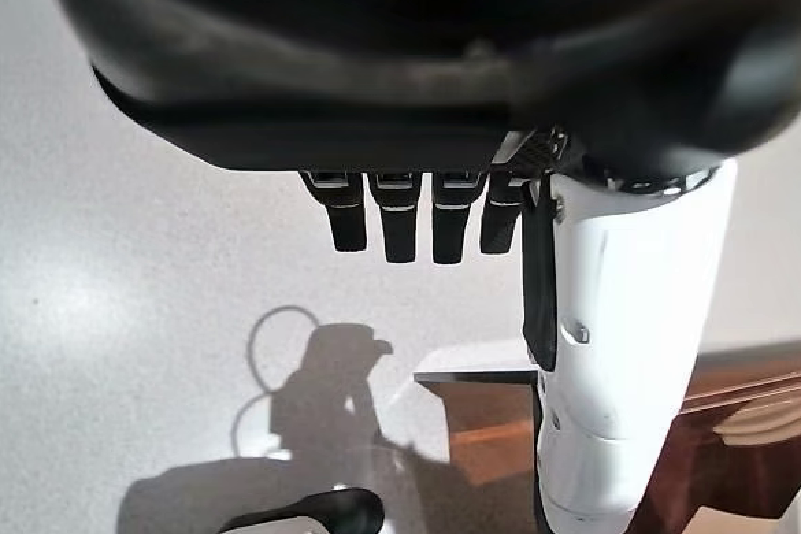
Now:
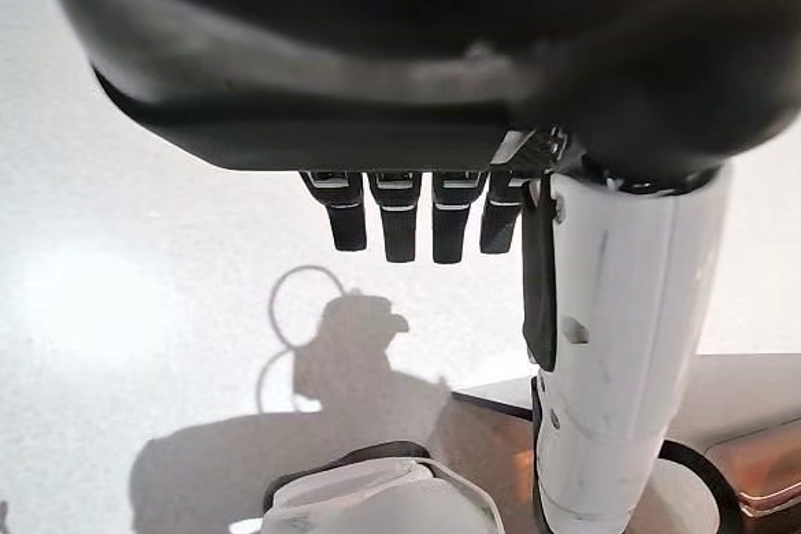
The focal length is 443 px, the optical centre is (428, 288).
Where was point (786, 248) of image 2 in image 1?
[722, 270]
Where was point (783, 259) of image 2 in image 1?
[719, 279]
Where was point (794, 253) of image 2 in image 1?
[729, 275]
